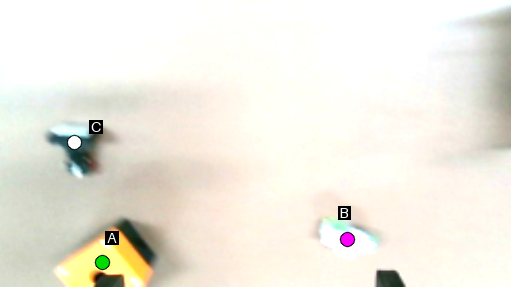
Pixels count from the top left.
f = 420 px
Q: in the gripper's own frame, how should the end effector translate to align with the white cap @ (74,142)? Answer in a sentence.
I'd say 23.2 centimetres to the left and 1.0 centimetres up.
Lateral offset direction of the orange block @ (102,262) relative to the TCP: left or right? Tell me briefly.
Left!
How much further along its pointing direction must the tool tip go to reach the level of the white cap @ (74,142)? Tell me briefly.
Around 33.4 centimetres to go.
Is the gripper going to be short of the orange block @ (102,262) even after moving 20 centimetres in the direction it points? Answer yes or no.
Yes.
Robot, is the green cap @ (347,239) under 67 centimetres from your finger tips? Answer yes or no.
Yes.
